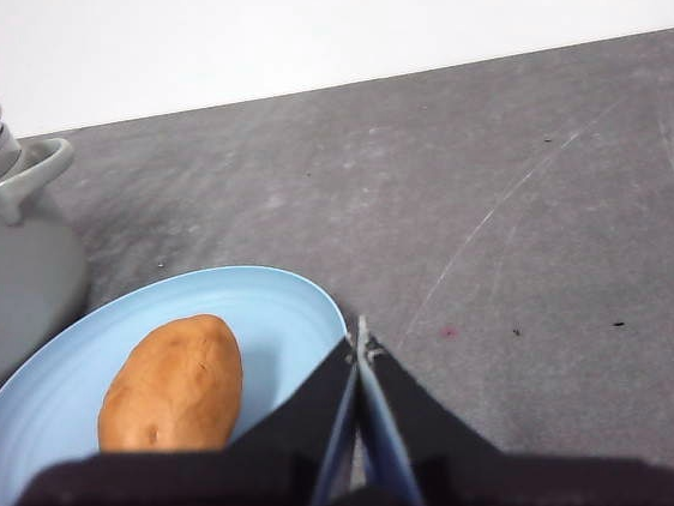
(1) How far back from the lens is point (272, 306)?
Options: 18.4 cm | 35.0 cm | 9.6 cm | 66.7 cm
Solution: 35.0 cm
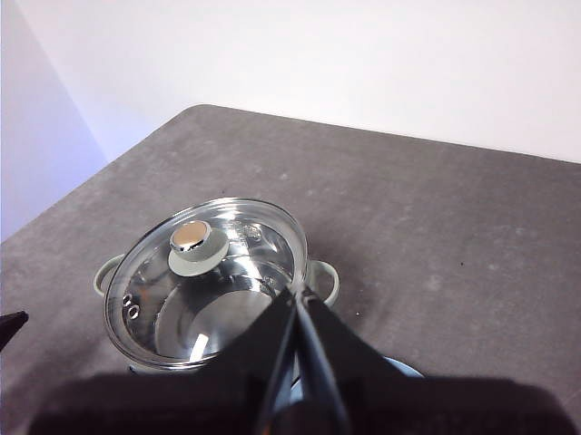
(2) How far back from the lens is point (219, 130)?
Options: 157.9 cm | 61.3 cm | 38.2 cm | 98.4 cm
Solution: 98.4 cm
